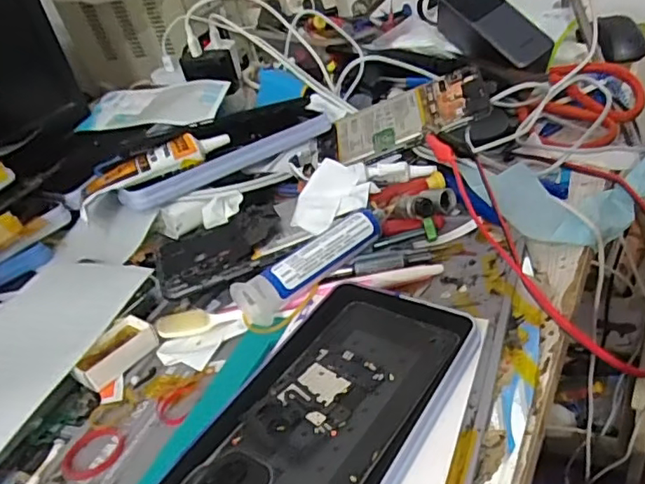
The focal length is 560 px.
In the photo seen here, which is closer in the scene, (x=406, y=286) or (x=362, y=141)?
(x=406, y=286)

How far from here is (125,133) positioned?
0.586m

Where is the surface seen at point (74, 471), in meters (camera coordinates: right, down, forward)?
(-0.128, 0.122, 0.315)

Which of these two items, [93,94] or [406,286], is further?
[93,94]

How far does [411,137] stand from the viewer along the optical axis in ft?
1.544

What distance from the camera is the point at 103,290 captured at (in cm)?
40.9

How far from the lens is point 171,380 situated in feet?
1.164

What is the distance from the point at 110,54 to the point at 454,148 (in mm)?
527

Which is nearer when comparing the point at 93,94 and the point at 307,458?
the point at 307,458

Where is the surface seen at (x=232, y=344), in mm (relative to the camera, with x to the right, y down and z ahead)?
(-54, 65, 366)

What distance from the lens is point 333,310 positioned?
34.0 cm

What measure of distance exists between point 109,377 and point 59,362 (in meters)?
0.028

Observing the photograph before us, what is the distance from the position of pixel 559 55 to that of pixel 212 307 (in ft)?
1.505

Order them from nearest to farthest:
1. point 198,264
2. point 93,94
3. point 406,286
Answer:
1. point 406,286
2. point 198,264
3. point 93,94

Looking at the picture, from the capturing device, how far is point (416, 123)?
18.58 inches

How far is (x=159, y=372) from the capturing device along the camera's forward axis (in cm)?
36.7

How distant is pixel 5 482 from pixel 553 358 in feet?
0.986

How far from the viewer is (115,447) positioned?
0.323 metres

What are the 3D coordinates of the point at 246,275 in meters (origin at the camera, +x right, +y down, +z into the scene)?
(-0.050, 0.024, 0.398)

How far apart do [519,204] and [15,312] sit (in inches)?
13.81

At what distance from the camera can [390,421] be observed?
0.268 m

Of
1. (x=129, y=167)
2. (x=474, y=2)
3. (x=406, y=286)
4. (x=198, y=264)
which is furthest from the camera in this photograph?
(x=474, y=2)

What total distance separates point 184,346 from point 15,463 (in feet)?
0.343
